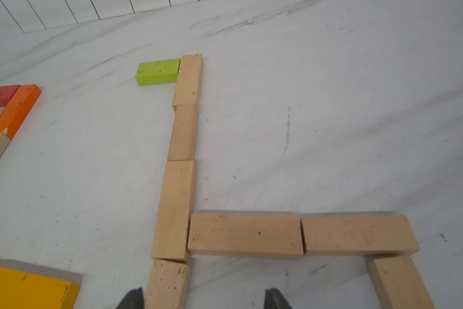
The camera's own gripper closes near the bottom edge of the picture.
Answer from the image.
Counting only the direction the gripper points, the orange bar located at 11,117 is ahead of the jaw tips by 27.0cm.
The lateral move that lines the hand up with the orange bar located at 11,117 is 26.6cm to the left.
